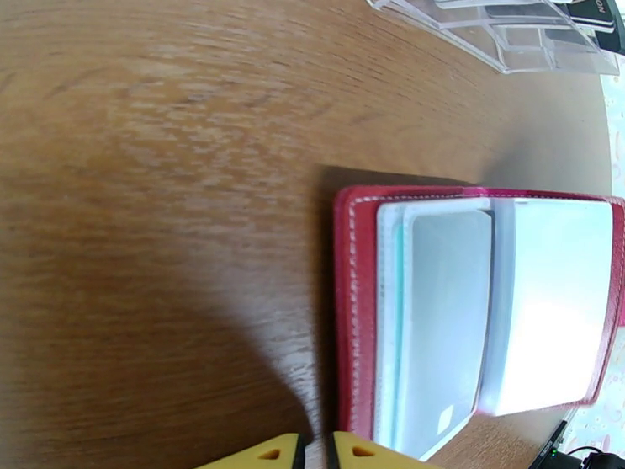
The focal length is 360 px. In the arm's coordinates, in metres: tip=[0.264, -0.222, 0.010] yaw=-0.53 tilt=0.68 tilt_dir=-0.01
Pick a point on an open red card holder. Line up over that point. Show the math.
Open red card holder: at (546, 304)
Spot straight below the gripper: (320, 431)
Gap right in the picture ≈ 0.073 m
Gap up in the picture ≈ 0.032 m
Picture right, in the arm's axes = (cos(yaw), sin(yaw)) = (cos(-0.53), sin(-0.53)) = (0.863, -0.506)
Picture up, in the arm's axes = (-sin(yaw), cos(yaw)) = (0.506, 0.863)
Move = gap right × picture right + gap up × picture up = 0.073 × (0.863, -0.506) + 0.032 × (0.506, 0.863) = (0.079, -0.009) m
Goal = tip + move = (0.264, -0.222) + (0.079, -0.009) = (0.343, -0.231) m
Length of the move = √(0.079² + (-0.009)²) = 0.080 m
Lined up before the move (within 0.02 m)? 0.080 ≥ 0.02, so no
